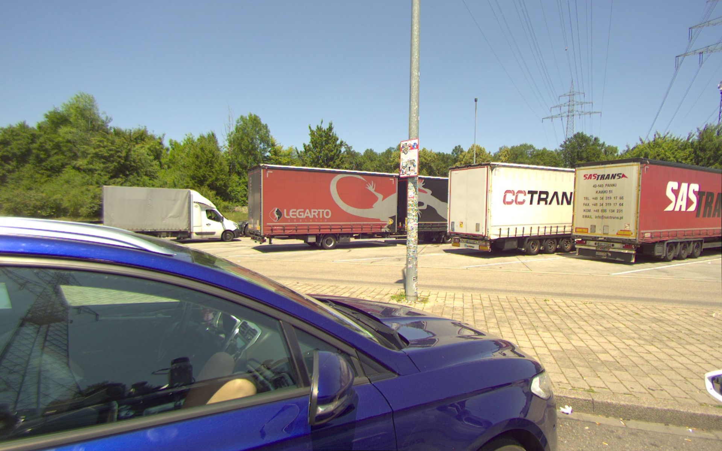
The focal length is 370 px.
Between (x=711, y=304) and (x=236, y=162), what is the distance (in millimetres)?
40574

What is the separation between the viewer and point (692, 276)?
455 inches

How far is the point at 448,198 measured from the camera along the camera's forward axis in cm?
1773

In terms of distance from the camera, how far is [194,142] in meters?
37.8

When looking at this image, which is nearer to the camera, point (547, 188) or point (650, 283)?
point (650, 283)

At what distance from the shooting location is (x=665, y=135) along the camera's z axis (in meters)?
39.1

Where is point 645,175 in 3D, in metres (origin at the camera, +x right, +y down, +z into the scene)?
(11.00, -1.99, 14.46)

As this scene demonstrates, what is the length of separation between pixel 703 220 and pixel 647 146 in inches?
1021

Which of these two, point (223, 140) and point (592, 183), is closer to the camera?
point (592, 183)

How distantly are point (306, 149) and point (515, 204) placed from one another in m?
34.3

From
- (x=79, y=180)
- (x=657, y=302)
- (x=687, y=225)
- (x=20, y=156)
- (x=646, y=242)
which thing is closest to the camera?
(x=657, y=302)

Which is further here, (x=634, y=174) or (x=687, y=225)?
(x=687, y=225)

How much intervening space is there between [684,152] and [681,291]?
3793cm

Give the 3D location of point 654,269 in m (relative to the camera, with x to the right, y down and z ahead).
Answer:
(10.01, 1.37, 12.74)

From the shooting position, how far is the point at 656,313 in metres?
5.81

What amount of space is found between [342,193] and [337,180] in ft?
2.31

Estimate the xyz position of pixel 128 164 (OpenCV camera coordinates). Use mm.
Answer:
(-23711, -6168, 37264)

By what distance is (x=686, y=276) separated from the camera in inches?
444

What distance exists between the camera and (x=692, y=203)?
16789mm

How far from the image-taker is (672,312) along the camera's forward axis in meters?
5.84

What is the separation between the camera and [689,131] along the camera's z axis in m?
36.5

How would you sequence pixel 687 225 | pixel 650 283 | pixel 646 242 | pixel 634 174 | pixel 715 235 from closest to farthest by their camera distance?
pixel 650 283, pixel 634 174, pixel 646 242, pixel 687 225, pixel 715 235

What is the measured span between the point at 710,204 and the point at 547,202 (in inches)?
307
